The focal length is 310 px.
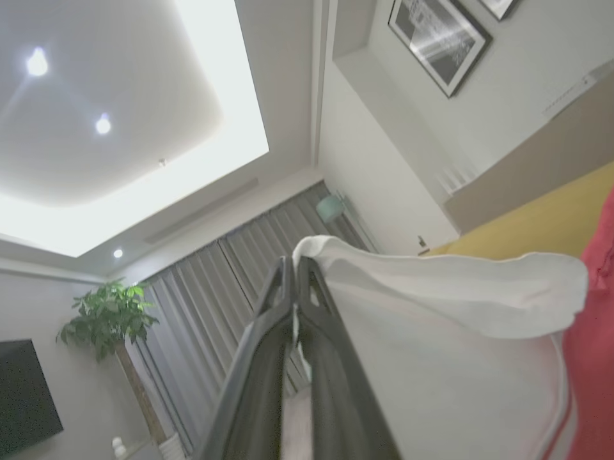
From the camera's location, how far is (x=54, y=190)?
7.667 ft

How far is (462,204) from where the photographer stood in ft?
5.787

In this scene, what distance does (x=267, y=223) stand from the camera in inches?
154.92

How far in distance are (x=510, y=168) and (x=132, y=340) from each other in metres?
3.229

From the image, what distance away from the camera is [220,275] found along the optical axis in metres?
3.745

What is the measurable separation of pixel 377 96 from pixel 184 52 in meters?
1.296

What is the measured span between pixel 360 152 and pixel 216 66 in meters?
1.256

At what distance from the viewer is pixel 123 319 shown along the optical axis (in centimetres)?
278.7

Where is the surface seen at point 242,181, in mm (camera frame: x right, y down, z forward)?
(-744, -550, 3567)

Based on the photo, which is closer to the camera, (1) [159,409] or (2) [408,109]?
(2) [408,109]

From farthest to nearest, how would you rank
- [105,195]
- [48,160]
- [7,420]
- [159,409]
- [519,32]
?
[159,409] > [105,195] > [48,160] > [7,420] > [519,32]

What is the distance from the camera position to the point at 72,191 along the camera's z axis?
8.088ft

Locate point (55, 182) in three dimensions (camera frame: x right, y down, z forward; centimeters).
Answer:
(-193.1, -37.0, 229.2)

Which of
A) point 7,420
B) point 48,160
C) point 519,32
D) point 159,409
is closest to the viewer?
point 519,32

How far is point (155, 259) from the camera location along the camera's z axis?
12.204 ft

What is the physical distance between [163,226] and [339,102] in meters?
2.322

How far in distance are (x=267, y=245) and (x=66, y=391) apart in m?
2.384

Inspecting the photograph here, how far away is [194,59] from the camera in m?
2.083

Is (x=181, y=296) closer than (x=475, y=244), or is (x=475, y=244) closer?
(x=475, y=244)

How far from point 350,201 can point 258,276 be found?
4.550 feet

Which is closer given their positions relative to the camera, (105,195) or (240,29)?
(240,29)

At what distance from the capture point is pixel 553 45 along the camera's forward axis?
1205mm

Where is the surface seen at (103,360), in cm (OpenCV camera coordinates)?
(-197.2, 126.7, 284.2)
